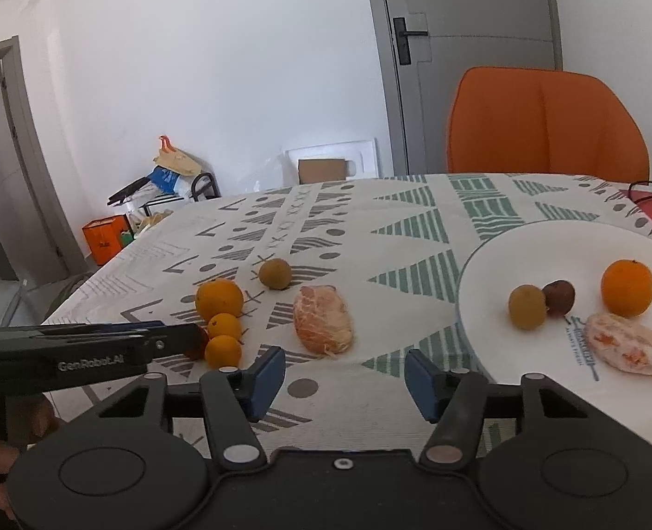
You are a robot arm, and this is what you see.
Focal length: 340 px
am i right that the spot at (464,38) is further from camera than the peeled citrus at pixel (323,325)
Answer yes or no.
Yes.
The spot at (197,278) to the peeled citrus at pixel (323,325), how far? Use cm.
My estimate is 16.7 centimeters.
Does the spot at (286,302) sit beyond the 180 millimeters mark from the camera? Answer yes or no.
Yes.
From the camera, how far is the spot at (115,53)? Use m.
About 1.537 meters.
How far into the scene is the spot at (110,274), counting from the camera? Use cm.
I'd estimate 39.0 centimeters.
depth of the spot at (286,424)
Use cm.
17.6 centimeters, roughly.
